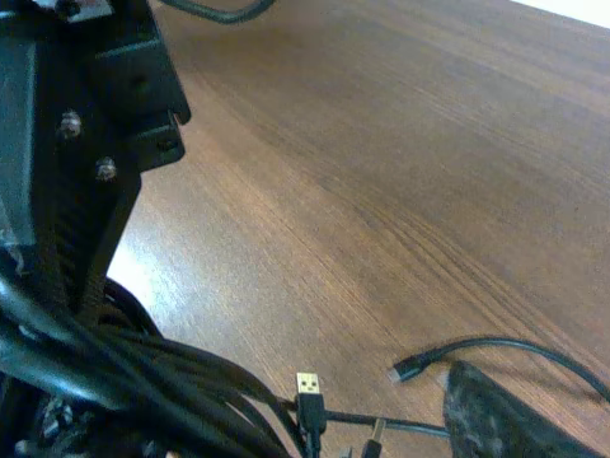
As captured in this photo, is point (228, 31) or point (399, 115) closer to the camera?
point (399, 115)

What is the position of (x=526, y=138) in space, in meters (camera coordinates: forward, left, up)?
(0.446, -0.244, 0.100)

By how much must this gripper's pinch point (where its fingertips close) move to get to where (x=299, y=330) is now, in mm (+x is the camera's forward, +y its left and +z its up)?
(285, 7, -58)

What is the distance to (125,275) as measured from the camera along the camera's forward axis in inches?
18.41

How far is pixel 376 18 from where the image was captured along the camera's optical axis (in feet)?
2.149

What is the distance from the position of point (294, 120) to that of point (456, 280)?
0.307 meters

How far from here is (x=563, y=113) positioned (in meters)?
0.453

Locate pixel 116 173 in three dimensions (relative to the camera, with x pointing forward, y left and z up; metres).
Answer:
(0.131, 0.060, 0.017)

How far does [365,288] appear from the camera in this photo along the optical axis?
38.8 centimetres

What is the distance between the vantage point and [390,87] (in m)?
0.548

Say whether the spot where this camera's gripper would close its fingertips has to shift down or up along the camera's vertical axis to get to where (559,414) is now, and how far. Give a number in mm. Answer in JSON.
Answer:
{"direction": "down", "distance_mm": 100}

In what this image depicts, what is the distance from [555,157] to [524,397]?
0.253 m

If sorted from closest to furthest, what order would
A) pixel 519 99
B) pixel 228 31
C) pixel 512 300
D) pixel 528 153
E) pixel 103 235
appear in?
pixel 103 235
pixel 512 300
pixel 528 153
pixel 519 99
pixel 228 31

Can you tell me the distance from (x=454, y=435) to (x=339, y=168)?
0.412m

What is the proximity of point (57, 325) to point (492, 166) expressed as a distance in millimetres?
443

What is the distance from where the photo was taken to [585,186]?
1.293 ft

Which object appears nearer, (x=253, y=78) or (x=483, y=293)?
(x=483, y=293)

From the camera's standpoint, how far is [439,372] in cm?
32.9

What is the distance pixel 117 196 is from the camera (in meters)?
0.131

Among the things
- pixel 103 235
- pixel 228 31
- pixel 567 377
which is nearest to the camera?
pixel 103 235

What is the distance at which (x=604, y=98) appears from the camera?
1.482 ft

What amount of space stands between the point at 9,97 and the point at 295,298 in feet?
1.068

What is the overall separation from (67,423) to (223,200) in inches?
17.43

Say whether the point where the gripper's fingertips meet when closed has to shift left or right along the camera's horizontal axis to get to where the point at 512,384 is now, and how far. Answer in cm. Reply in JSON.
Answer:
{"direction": "right", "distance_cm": 15.7}

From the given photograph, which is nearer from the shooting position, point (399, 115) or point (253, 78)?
point (399, 115)

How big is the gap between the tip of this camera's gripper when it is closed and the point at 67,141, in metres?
0.089

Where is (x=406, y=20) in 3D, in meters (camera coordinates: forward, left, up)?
(0.633, -0.157, 0.323)
